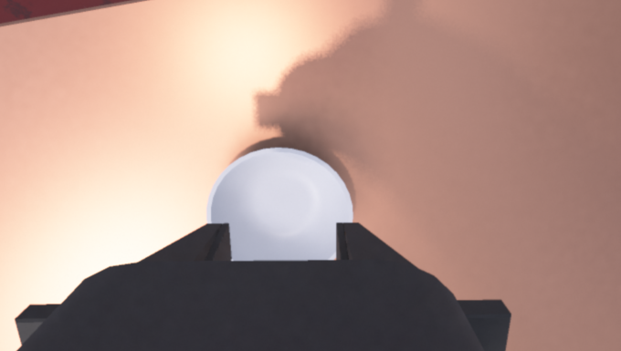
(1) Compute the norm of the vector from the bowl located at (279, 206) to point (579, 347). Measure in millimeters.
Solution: 304 millimeters
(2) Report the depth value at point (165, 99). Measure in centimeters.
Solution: 30.6 centimeters
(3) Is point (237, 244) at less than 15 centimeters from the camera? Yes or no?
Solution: No
